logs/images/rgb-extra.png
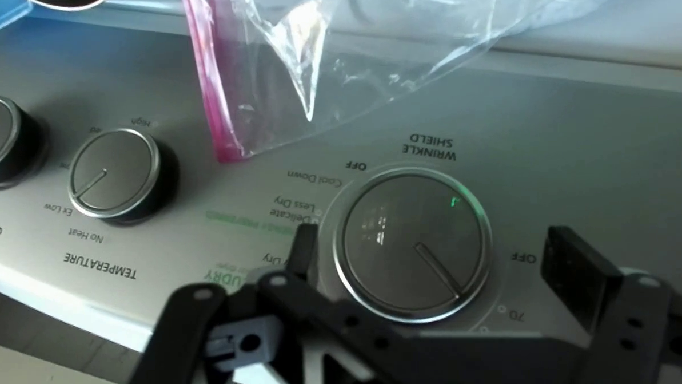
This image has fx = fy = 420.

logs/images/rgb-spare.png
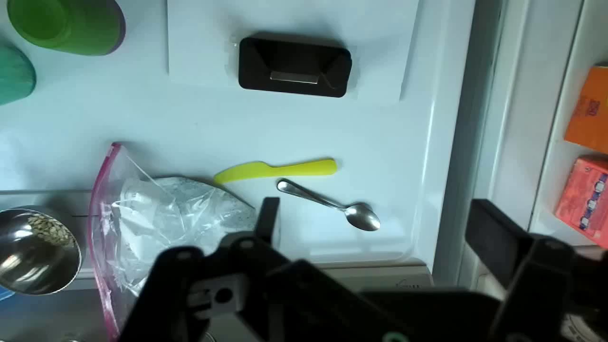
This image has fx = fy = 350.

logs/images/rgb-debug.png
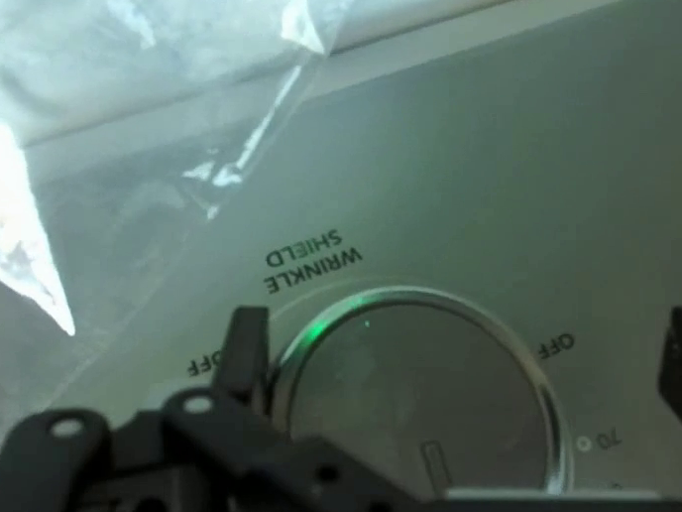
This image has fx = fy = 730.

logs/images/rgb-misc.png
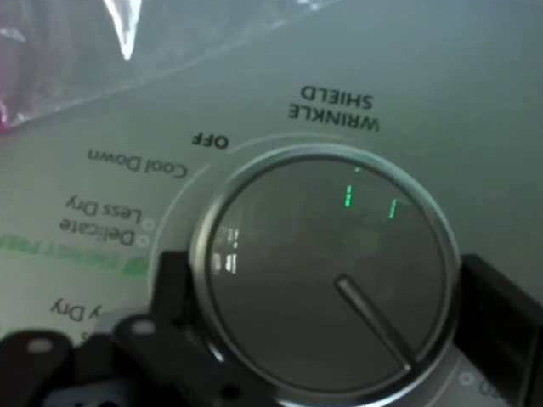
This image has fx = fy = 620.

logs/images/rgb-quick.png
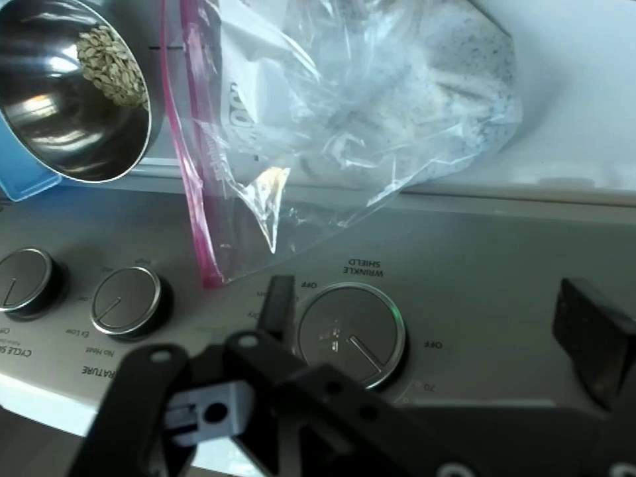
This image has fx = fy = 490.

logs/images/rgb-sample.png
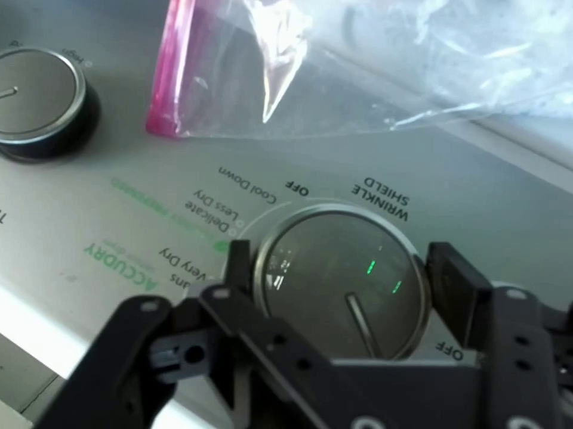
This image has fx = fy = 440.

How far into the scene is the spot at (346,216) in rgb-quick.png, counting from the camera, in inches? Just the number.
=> 12.4
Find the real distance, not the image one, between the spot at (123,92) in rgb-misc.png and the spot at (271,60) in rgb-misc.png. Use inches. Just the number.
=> 1.8
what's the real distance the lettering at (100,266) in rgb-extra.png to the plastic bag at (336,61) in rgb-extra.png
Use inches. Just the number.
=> 6.2
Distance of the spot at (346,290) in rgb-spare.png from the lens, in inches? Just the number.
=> 3.4
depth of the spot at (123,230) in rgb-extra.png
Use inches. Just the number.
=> 8.7
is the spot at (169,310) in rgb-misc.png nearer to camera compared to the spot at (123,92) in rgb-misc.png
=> Yes
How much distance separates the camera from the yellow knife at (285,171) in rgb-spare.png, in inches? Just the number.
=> 19.4
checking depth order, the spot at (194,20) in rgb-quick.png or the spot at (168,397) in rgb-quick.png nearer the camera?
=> spot at (168,397) in rgb-quick.png
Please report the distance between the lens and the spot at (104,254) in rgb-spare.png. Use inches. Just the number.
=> 17.9
